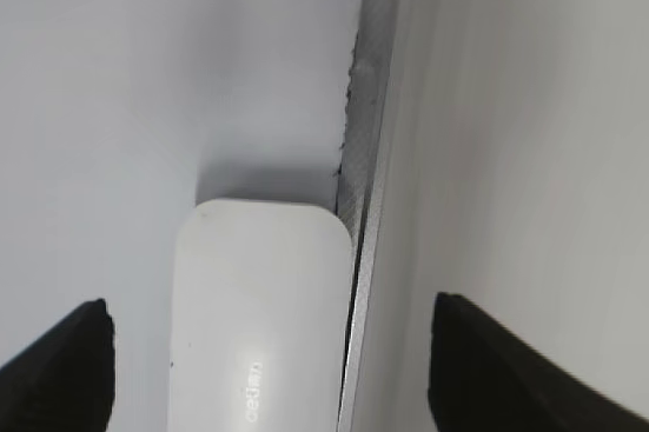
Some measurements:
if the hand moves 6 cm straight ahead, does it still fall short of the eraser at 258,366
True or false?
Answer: True.
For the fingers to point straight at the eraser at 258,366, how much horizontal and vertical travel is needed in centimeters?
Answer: Roughly 0.3 cm to the left and 8.6 cm down.
